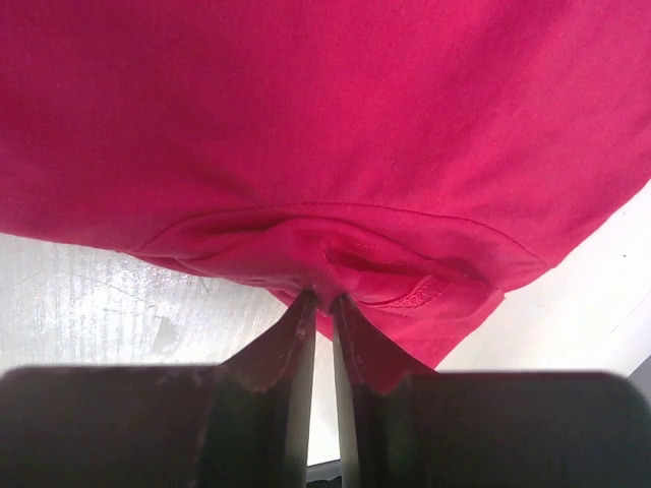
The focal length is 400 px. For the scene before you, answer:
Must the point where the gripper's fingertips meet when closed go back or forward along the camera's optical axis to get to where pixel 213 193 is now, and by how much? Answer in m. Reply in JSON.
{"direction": "back", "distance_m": 0.035}

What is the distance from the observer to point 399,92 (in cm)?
12.0

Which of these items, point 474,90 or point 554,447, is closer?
point 554,447

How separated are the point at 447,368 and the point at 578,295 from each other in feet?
0.344

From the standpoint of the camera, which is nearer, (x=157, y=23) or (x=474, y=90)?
(x=157, y=23)

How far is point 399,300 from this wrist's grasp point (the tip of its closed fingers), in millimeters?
39

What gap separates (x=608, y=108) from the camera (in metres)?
0.158

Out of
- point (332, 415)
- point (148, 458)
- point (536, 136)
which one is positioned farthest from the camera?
point (332, 415)

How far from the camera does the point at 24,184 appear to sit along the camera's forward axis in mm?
92

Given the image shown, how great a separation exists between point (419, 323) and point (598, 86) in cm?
12.0

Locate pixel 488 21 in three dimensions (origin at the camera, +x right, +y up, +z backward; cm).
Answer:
(4.8, 6.7, -11.6)

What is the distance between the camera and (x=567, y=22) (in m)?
0.125

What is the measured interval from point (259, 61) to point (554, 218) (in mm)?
143

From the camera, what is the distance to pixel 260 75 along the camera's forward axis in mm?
102

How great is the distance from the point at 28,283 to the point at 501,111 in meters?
0.156

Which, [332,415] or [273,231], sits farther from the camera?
[332,415]

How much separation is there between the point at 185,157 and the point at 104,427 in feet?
0.288

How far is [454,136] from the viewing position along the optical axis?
5.21 inches

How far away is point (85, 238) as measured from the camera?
0.105 metres

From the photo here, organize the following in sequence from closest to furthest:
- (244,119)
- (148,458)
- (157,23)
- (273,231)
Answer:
(148,458) → (157,23) → (244,119) → (273,231)

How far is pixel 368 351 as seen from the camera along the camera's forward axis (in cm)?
8.6

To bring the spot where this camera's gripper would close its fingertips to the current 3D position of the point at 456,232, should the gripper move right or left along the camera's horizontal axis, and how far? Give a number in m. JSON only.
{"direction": "right", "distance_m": 0.052}

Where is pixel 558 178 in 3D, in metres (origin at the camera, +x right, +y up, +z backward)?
(0.098, 0.030, -0.167)

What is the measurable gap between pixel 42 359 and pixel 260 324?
0.074 metres

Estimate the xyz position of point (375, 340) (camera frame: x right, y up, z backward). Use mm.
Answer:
(12, -21, -93)

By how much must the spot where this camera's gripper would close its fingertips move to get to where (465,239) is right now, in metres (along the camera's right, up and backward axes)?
(0.058, 0.022, -0.012)

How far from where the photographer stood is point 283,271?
13.3 centimetres
